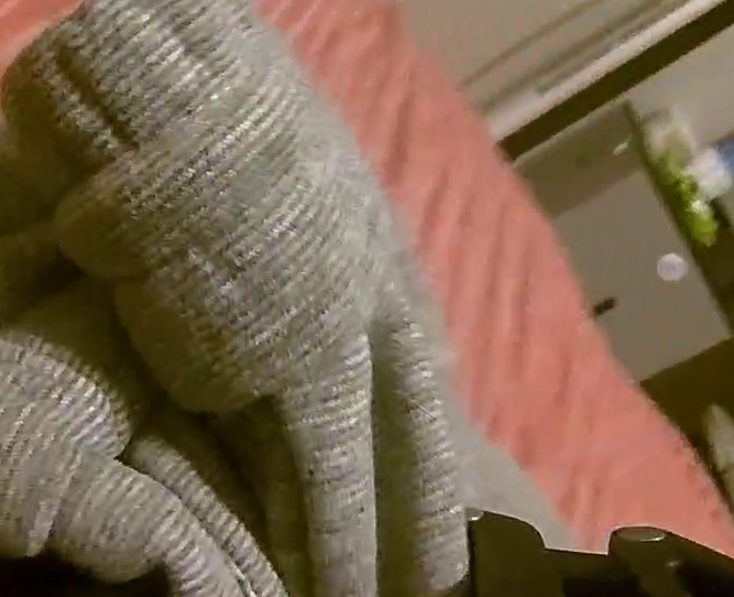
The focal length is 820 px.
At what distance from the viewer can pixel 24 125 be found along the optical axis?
0.075 meters

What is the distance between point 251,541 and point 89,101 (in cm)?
4.8

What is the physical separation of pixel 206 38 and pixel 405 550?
5.6cm

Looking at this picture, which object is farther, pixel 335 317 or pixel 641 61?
pixel 641 61

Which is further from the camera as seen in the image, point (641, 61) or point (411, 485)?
point (641, 61)

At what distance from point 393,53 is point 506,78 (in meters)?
1.352

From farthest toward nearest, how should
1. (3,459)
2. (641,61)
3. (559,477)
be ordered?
(641,61) > (559,477) > (3,459)

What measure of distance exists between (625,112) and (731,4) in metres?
0.310

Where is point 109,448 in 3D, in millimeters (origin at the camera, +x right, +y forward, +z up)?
(-25, 77, -15)

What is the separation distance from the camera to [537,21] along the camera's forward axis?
65.93 inches

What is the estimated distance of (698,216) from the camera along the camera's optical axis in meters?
1.519

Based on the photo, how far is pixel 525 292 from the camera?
439mm

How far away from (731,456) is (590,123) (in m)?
0.720

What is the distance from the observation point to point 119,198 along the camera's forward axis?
0.073 metres

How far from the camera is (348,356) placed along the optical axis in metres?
0.082

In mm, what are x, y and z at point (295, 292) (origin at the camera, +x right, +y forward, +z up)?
(-7, 78, 1)

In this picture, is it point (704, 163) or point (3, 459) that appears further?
point (704, 163)

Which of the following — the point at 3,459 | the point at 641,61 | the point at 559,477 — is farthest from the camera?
the point at 641,61

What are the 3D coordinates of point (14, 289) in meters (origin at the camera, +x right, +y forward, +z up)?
(-0.037, 0.081, 0.001)

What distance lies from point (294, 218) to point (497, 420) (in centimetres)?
28.6

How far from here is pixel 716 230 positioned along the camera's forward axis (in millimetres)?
1571

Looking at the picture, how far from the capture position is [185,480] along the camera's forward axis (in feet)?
0.270

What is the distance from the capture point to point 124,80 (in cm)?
7.2
